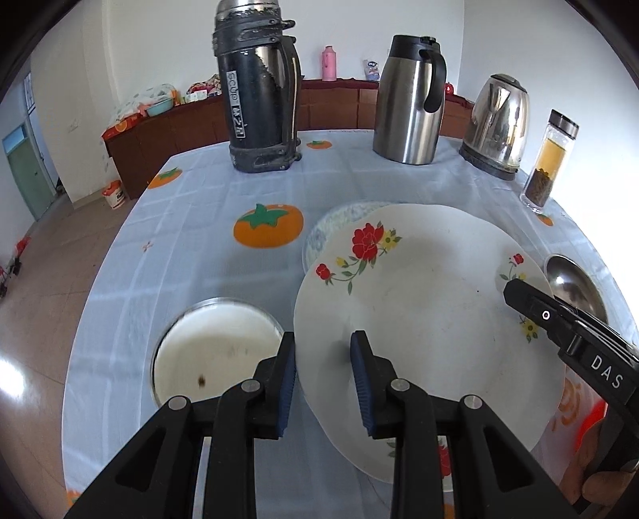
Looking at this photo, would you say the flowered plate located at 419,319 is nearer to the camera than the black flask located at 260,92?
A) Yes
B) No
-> A
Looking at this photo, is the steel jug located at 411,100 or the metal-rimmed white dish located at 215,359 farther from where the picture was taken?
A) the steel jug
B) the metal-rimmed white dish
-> A
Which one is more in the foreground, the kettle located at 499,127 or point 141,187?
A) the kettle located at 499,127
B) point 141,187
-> A
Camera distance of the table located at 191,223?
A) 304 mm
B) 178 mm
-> A
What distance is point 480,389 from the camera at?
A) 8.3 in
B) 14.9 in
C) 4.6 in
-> C
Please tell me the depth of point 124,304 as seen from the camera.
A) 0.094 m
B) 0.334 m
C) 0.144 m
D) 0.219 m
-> D
